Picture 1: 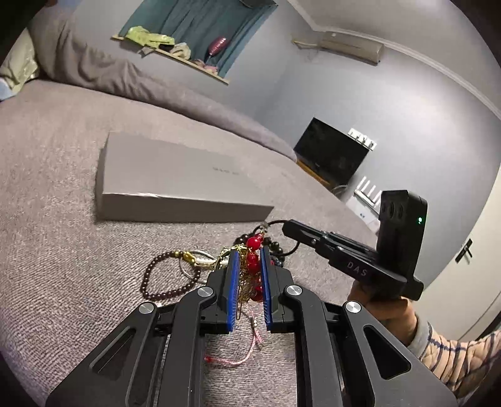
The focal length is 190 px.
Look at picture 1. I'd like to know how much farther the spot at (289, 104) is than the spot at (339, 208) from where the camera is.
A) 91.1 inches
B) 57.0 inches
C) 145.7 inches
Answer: B
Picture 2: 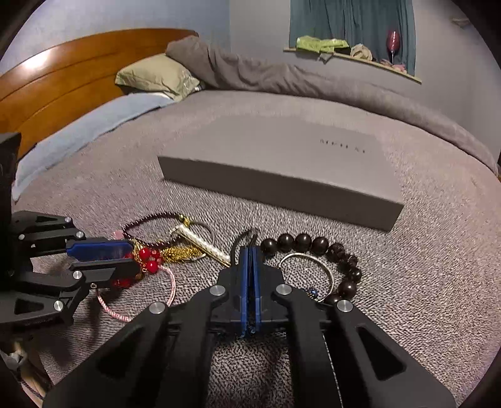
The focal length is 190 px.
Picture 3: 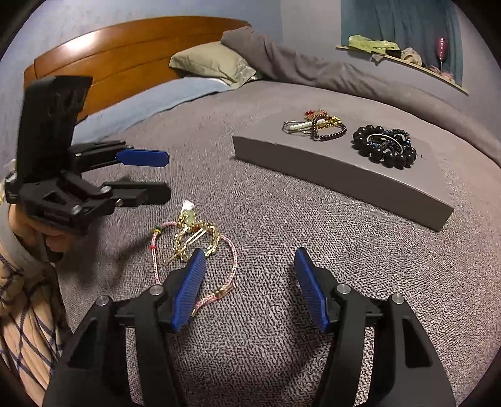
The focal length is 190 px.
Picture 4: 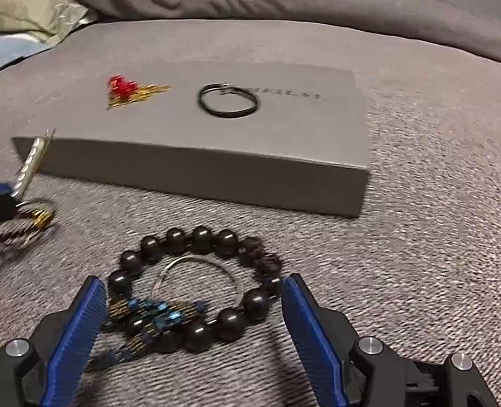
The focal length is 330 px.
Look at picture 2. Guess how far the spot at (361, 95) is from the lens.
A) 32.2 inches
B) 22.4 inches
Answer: B
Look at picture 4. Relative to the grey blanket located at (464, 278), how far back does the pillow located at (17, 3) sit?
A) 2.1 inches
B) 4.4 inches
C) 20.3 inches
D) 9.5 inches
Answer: C
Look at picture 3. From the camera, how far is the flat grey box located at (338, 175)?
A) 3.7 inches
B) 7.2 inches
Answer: B
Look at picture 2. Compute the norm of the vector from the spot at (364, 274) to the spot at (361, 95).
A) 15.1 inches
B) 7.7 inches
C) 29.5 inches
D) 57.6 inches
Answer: C
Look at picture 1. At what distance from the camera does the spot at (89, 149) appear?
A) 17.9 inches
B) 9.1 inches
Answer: B
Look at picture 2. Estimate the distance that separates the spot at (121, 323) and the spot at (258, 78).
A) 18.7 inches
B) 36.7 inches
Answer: B
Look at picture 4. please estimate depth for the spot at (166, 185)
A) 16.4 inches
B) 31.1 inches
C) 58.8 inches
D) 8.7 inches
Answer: D
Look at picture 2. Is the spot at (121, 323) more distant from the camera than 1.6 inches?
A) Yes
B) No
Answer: A
